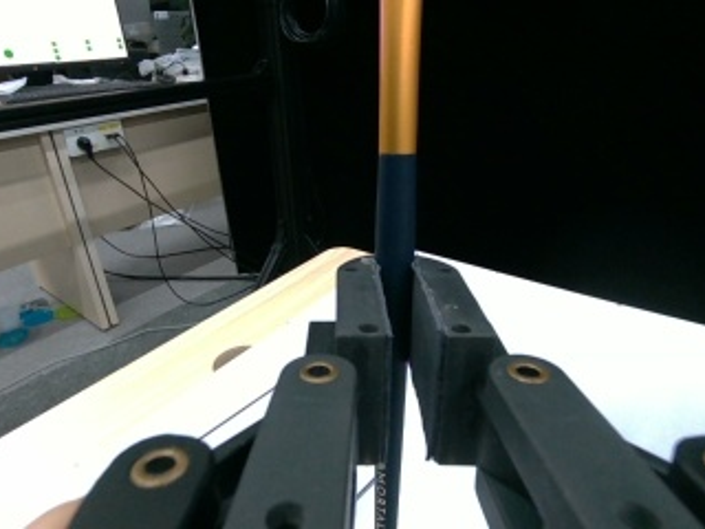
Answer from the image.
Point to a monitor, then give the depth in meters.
x=7, y=34, 1.44 m
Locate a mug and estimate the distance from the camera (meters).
I can't answer that: there isn't a mug in the photo.
